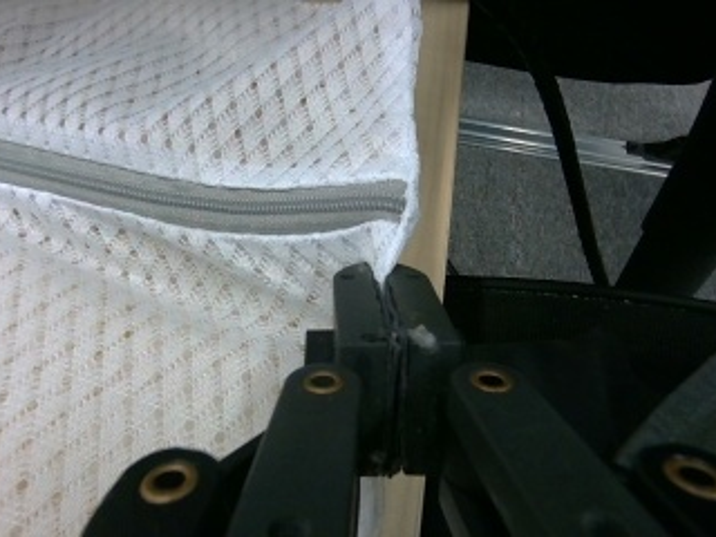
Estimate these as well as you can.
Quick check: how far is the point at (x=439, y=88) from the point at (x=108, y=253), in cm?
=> 14.2 cm
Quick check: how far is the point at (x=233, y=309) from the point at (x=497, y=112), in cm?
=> 116.2 cm
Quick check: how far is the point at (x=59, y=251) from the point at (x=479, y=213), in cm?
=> 94.4 cm
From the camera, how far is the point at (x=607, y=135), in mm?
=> 1170 mm
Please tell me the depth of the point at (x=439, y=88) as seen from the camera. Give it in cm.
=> 20.1 cm
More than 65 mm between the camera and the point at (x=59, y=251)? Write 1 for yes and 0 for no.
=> 1
